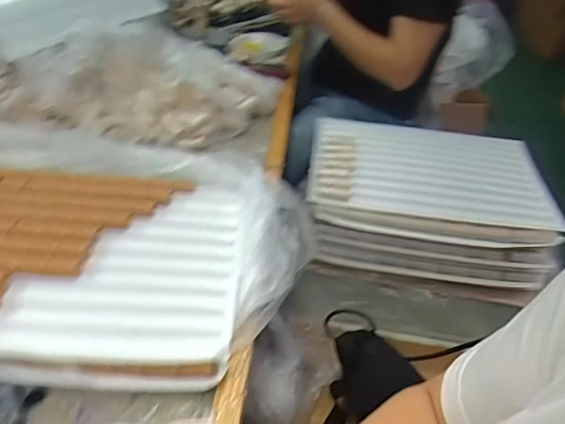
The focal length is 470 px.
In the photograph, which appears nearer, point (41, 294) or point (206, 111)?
point (41, 294)

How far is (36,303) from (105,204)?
6.59 inches

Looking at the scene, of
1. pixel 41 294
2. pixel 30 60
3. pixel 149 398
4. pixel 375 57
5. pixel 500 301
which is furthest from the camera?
pixel 375 57

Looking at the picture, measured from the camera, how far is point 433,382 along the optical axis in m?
0.40

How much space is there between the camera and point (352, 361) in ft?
2.40

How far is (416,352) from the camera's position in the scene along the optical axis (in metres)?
1.03

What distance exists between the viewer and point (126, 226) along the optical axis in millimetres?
620

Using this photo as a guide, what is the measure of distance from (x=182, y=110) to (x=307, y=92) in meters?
0.51

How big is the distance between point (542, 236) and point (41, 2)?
37.91 inches

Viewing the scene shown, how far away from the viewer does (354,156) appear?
96.3cm

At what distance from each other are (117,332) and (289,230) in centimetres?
26.9

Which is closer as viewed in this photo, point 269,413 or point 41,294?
point 41,294

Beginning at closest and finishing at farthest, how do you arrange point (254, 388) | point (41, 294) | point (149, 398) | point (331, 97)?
1. point (149, 398)
2. point (41, 294)
3. point (254, 388)
4. point (331, 97)

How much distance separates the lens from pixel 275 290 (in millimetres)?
566

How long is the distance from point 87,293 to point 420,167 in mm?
682

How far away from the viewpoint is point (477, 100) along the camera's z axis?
1789 mm

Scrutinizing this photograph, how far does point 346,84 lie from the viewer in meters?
1.24

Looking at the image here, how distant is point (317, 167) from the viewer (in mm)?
956

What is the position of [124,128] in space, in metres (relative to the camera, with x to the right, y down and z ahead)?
(-0.293, -0.154, 0.868)

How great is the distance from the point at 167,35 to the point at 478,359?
0.74m

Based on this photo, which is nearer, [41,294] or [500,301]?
[41,294]

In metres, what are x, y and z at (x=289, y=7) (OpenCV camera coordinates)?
(0.016, -0.465, 1.072)

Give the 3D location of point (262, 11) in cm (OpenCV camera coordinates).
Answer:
(-5.8, -58.4, 137.5)
